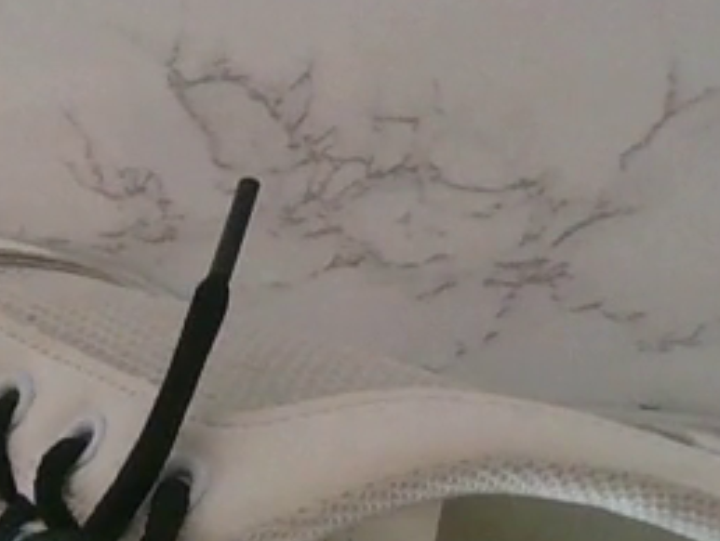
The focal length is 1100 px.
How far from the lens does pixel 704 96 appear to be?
198mm

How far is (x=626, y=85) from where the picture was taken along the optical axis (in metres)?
0.201

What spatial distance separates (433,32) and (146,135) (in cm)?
5.9

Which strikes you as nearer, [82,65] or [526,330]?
[526,330]

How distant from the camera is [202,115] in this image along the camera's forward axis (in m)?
0.216

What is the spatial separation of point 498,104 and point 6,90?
0.329ft

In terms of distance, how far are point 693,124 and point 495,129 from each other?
33 mm

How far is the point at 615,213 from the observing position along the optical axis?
0.199 metres

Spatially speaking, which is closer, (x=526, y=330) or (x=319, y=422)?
(x=319, y=422)

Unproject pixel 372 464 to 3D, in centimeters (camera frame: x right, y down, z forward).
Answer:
(0.1, 2.3, 12.8)

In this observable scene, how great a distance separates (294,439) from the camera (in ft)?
0.431

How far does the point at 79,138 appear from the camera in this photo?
0.726ft

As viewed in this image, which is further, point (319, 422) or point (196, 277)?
point (196, 277)

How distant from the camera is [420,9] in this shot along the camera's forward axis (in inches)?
8.26

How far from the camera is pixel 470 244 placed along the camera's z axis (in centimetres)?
20.4

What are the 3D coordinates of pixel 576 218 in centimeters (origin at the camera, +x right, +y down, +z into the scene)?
(3.7, -0.9, 20.1)

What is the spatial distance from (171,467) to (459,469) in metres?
0.035

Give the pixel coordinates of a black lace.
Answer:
(188, 363)
